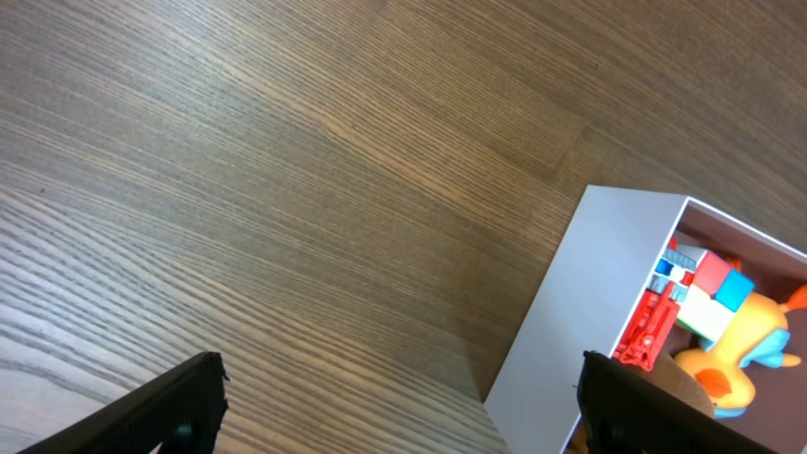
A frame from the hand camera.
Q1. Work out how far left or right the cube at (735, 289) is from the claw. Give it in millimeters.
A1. Close to 229 millimeters right.

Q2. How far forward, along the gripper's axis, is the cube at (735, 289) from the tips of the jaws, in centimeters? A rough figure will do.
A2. Estimated 16 centimeters.

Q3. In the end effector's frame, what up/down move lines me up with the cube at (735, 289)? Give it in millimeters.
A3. Shift 88 millimeters down.

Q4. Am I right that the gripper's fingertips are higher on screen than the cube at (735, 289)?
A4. No.

